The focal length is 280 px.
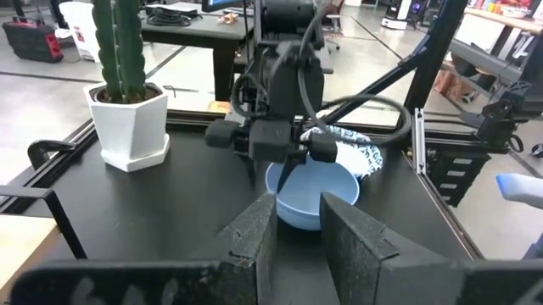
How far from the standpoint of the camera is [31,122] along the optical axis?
2.144 meters

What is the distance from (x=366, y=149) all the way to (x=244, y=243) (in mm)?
585

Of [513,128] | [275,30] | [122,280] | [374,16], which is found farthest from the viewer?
[374,16]

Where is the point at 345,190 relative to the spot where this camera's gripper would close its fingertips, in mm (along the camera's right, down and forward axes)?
(112, 41, 358)

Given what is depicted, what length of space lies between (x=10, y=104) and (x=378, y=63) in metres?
4.324

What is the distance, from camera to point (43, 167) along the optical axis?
494 millimetres

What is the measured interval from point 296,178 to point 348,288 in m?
0.424

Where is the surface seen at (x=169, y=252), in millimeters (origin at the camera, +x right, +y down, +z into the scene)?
(-150, 139, 391)

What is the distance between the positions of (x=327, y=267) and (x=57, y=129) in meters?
2.474

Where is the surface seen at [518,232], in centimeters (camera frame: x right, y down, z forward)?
(149.0, 47.2, 165.6)

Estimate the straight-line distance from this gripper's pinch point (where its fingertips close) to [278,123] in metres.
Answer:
0.232

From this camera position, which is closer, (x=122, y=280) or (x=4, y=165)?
(x=122, y=280)

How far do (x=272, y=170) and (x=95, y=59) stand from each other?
3842 millimetres

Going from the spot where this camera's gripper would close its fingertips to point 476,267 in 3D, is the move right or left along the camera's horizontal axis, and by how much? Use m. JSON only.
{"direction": "right", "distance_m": 0.016}

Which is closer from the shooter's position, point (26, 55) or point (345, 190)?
point (345, 190)

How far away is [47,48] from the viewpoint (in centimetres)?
309.4

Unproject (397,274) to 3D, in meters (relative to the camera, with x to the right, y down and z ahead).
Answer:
(0.024, 0.023, 0.052)

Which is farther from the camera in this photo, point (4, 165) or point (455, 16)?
point (4, 165)

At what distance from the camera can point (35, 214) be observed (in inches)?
16.67

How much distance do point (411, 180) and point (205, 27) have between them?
0.846 metres

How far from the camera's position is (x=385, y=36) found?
4816 millimetres

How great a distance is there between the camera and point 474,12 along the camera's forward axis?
102.47 inches

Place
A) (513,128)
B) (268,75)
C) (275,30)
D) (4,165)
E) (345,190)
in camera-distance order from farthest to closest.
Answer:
(4,165) > (513,128) > (345,190) > (275,30) > (268,75)

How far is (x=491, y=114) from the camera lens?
66.6 cm

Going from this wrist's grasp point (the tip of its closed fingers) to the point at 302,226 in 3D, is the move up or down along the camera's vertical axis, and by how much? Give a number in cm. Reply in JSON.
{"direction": "down", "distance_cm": 8.9}

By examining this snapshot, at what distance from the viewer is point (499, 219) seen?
1739 millimetres

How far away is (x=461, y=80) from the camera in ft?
10.590
